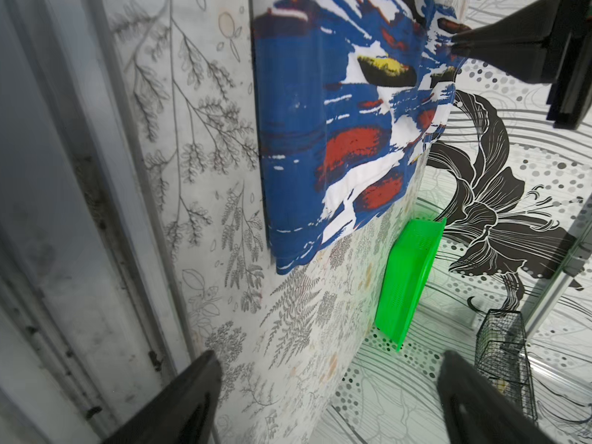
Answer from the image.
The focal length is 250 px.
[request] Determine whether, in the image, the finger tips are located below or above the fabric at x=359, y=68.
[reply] In the image, the finger tips are below the fabric at x=359, y=68.
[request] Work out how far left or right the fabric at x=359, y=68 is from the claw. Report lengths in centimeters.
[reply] Just about 2.2 centimeters to the right.
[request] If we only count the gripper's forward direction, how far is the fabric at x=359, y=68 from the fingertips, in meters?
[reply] Approx. 0.174 meters.
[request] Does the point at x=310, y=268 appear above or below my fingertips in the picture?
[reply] In the picture, the point at x=310, y=268 is above the fingertips.
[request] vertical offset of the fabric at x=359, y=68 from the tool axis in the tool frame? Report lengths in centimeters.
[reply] It's 10.2 centimeters up in the gripper's frame.
